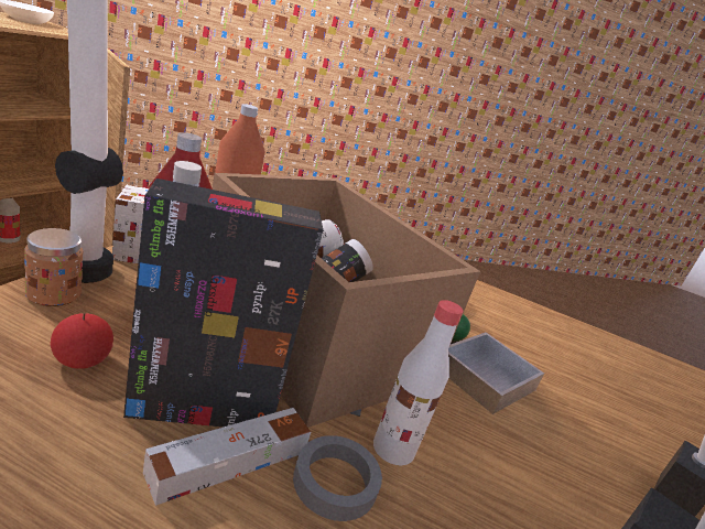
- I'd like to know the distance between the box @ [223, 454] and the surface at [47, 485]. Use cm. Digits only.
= 17.5
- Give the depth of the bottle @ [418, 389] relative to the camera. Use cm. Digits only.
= 61.6
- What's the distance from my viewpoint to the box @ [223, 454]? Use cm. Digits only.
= 56.2
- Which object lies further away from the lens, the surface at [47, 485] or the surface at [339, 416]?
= surface at [339, 416]
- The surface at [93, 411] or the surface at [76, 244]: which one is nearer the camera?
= surface at [93, 411]
